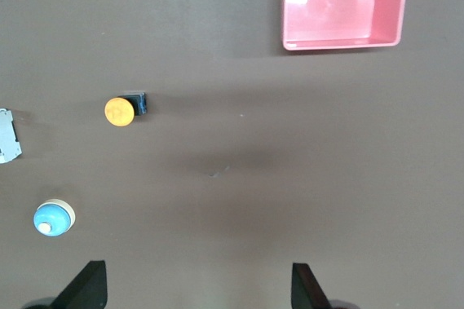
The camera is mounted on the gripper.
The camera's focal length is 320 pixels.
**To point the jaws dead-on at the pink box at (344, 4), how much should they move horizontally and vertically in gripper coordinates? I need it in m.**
right 0.184 meters and up 0.239 meters

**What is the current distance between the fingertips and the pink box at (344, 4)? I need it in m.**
~0.428 meters

